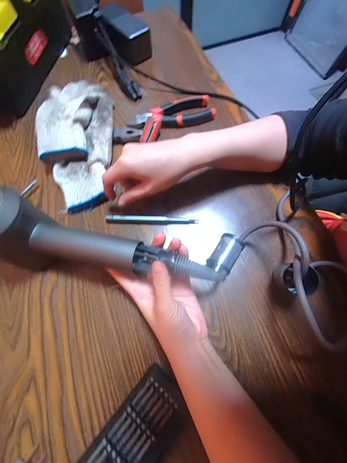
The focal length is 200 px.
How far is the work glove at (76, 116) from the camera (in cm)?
33.8
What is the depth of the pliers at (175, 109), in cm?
36.6
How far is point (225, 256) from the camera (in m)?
0.251
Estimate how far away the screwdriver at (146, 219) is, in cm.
29.7
